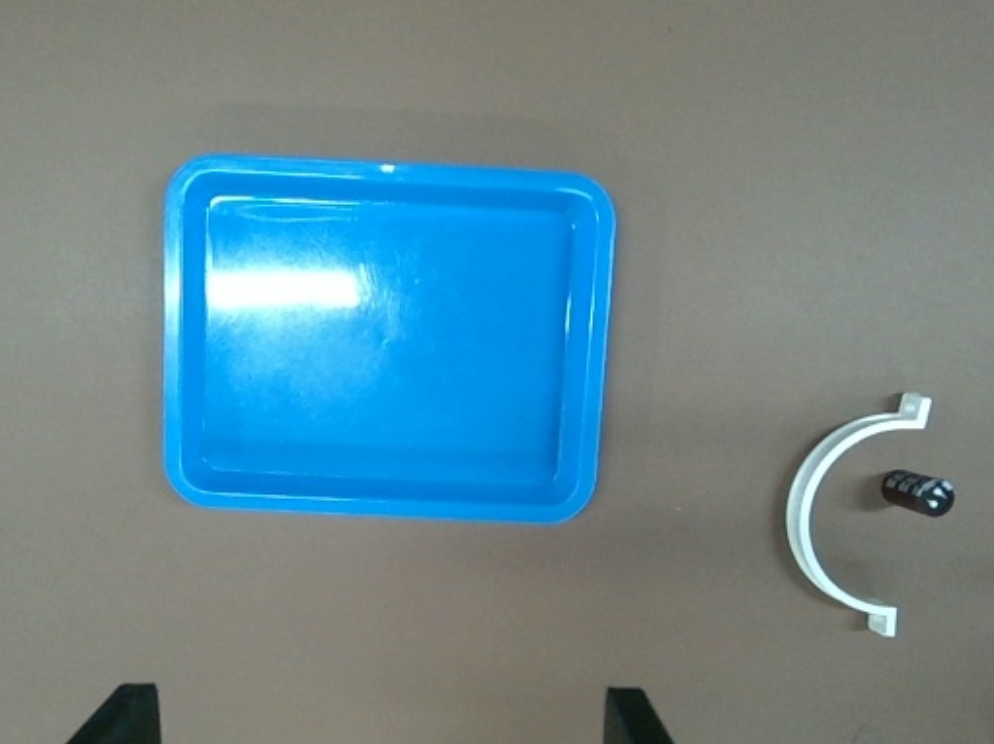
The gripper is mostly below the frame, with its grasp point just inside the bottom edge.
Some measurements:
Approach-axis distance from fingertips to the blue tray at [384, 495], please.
0.431 m
